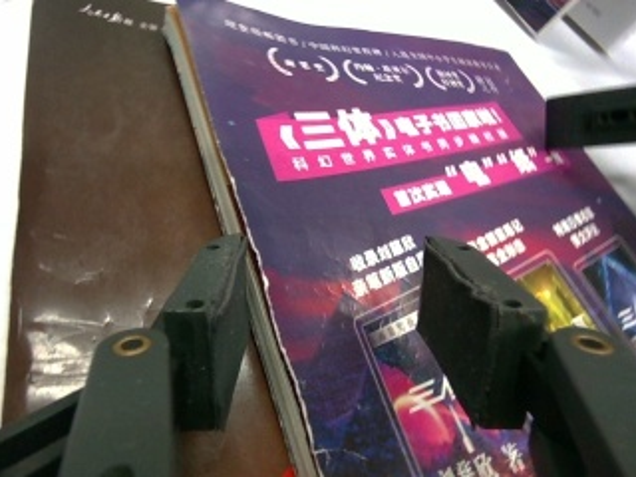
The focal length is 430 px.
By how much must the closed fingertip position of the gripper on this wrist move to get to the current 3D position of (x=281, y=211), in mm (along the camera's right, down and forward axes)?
(-16, -15, 11)

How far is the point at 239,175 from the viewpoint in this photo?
0.12 metres

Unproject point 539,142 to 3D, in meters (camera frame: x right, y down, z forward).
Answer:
(0.106, -0.046, 0.210)

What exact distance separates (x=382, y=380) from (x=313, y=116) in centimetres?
9.1

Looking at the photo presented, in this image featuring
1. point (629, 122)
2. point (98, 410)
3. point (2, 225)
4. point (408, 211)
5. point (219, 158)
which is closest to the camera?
point (98, 410)

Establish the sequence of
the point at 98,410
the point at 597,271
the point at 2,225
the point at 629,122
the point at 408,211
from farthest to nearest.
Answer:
the point at 629,122 > the point at 597,271 > the point at 408,211 > the point at 2,225 > the point at 98,410

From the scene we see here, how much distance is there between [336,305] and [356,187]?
44 mm

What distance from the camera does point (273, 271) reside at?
113 mm

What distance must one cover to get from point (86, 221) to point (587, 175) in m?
0.22

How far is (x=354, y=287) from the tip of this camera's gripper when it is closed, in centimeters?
1.2

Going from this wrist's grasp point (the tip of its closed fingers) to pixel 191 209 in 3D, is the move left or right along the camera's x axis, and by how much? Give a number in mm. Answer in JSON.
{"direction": "left", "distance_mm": 42}

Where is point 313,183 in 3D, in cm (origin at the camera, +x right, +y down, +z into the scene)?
(-0.2, -1.7, 13.6)

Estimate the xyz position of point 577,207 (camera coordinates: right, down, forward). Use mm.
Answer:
(113, -14, 192)

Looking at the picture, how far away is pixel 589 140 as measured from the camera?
0.20 meters

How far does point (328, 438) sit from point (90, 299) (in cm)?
6.4

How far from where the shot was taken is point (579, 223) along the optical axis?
7.33 inches

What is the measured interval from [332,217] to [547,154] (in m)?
0.13

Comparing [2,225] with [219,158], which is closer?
[2,225]

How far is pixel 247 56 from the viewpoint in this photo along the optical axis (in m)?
0.15

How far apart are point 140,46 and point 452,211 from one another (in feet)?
0.42

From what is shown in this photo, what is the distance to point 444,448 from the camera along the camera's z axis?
0.11 metres

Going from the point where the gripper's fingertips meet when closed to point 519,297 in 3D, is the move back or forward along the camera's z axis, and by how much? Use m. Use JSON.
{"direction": "back", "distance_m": 0.042}

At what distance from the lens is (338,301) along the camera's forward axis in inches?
4.64

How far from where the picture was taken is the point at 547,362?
0.07 meters

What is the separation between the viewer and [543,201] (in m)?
0.18

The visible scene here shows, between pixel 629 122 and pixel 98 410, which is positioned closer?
pixel 98 410

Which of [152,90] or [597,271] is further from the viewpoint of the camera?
[597,271]
